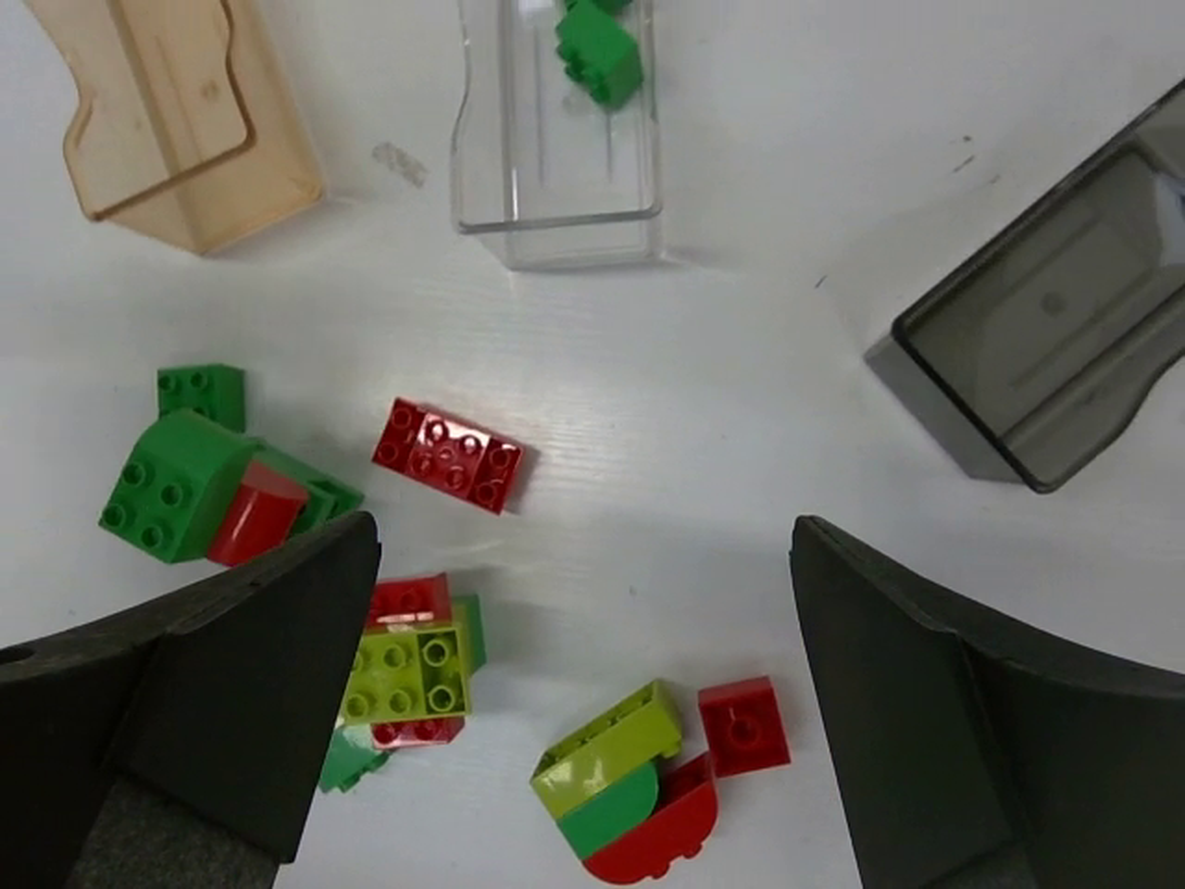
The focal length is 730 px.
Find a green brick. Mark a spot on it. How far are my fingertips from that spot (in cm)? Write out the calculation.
Where the fingertips would meet: pixel (580, 532), depth ~ 14.9 cm
Green brick: pixel (167, 508), depth ~ 24.7 cm
Ahead = object depth - fingertip depth = 24.7 - 14.9 = 9.8 cm
Right of the fingertips ~ -14.5 cm
Down from the fingertips ~ 0.5 cm
Straight-line distance = sqrt(ahead**2 + right**2 + down**2) = sqrt(9.8**2 + (-14.5)**2 + 0.5**2) = 17.5 cm
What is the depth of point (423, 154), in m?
0.346
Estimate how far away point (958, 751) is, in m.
0.077
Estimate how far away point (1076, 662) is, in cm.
7.6
